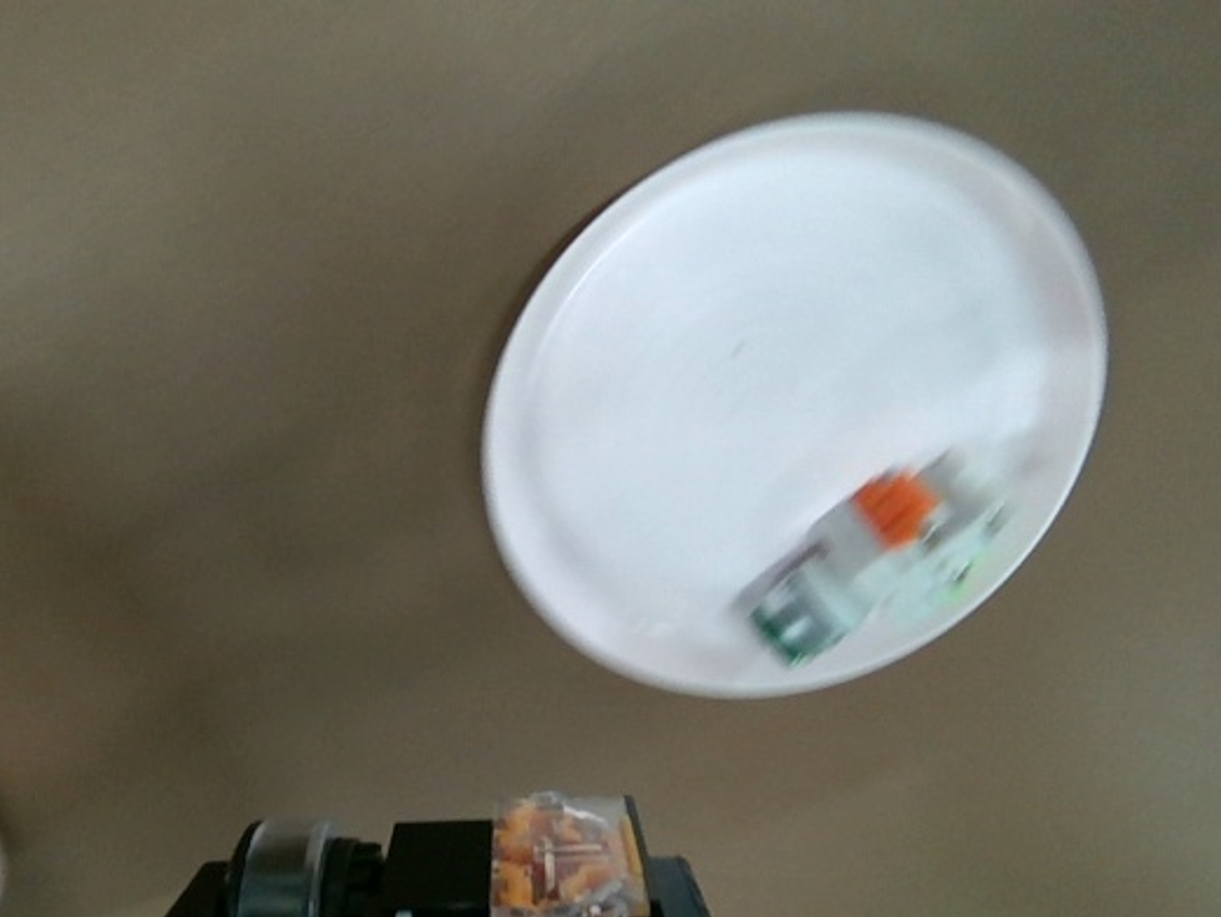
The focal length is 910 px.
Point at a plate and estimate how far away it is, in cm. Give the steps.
Position in the image: (829, 302)
Endpoints: (565, 635), (1027, 173)
Size in pixels = sqrt((1027 - 565)^2 + (635 - 173)^2) = 653 px
Real size: about 19.3 cm
Depth = focal length * real size / size in pixels = 910 * 19.3 / 653 = 26.9 cm
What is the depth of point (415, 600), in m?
0.326
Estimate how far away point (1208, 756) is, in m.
0.367
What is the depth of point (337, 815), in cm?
38.0
